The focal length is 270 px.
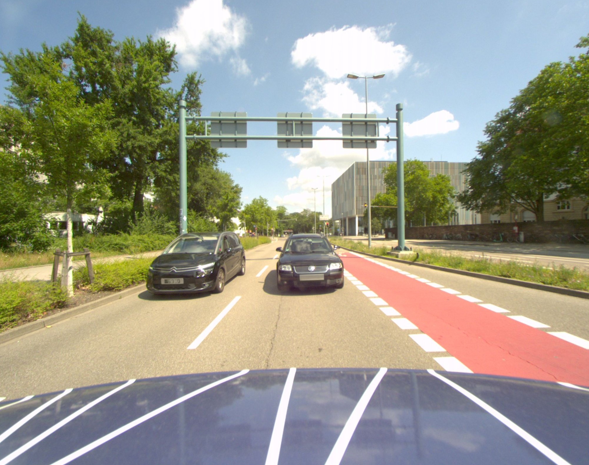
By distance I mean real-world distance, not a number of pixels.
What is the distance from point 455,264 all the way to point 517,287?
11.4ft

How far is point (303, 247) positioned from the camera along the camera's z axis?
9.69 metres

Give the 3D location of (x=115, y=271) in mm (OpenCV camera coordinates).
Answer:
(-5339, 1161, 7930)

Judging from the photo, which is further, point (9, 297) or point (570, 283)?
point (570, 283)

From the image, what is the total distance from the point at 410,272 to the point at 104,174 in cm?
995

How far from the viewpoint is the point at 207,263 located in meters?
6.68

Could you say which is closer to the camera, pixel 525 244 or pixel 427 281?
pixel 427 281

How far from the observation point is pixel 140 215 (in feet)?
76.8

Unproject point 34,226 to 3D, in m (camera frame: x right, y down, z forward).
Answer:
(-13.35, -0.30, 13.68)

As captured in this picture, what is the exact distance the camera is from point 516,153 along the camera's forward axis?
25012 mm

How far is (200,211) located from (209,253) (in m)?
31.5

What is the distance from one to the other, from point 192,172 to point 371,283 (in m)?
23.7

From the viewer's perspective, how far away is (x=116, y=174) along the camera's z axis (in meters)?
21.6

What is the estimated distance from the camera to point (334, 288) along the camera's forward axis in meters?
6.30

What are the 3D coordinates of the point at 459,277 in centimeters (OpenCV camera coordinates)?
(508, 141, 829)

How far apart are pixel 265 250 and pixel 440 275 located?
1717cm

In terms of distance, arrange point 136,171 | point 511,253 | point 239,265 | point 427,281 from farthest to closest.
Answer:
point 136,171
point 511,253
point 239,265
point 427,281

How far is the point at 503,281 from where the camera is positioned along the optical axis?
23.6ft

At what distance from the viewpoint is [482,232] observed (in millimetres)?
34740

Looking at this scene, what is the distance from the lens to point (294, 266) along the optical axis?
629 centimetres

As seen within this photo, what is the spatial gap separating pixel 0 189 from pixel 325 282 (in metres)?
17.4

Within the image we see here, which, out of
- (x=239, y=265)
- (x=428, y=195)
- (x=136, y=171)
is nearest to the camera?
(x=239, y=265)

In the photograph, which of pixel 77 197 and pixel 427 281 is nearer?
pixel 77 197
